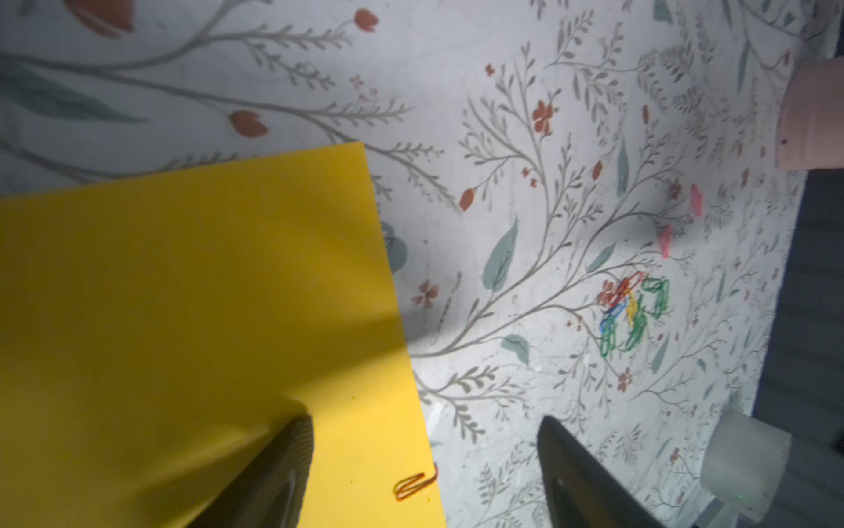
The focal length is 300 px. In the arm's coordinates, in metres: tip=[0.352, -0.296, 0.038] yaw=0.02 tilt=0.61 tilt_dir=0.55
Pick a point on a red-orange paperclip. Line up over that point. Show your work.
Red-orange paperclip: at (409, 486)
Going straight down, the gripper lands at: (394, 396)
Gap right in the image ≈ 0.006 m
Gap up in the image ≈ -0.042 m
Image right, in the arm's axes = (cos(yaw), sin(yaw)) = (cos(0.02), sin(0.02)) = (1.000, 0.020)
Image up, in the arm's axes = (-sin(yaw), cos(yaw)) = (-0.020, 1.000)
Move = gap right · image right + gap up · image up = 0.006 · (1.000, 0.020) + (-0.042) · (-0.020, 1.000) = (0.007, -0.042) m
Target = tip + move = (0.352, -0.296) + (0.007, -0.042) = (0.359, -0.338) m
Length of the move = √(0.007² + (-0.042)²) = 0.043 m
Lined up to begin with (within 0.02 m)? 0.043 ≥ 0.02, so no
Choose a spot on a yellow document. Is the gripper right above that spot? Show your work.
Yellow document: at (200, 309)
Going straight down, the gripper lands at: (394, 396)
Gap right in the image ≈ -0.055 m
Gap up in the image ≈ 0.042 m
Image right, in the arm's axes = (cos(yaw), sin(yaw)) = (cos(0.02), sin(0.02)) = (1.000, 0.020)
Image up, in the arm's axes = (-sin(yaw), cos(yaw)) = (-0.020, 1.000)
Move = gap right · image right + gap up · image up = -0.055 · (1.000, 0.020) + 0.042 · (-0.020, 1.000) = (-0.056, 0.041) m
Target = tip + move = (0.352, -0.296) + (-0.056, 0.041) = (0.296, -0.255) m
Length of the move = √((-0.056)² + 0.041²) = 0.069 m
Lined up (within 0.02 m)? 0.069 ≥ 0.02, so no
